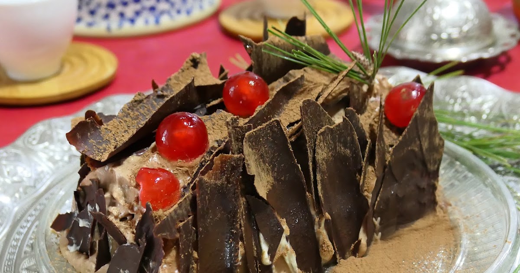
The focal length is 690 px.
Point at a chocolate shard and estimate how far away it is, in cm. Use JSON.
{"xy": [147, 111], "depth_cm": 28.5}
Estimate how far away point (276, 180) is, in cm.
27.1
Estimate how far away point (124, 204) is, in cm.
26.6
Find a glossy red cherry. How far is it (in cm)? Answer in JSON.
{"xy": [181, 137], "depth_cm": 26.6}
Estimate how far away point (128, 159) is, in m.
0.271
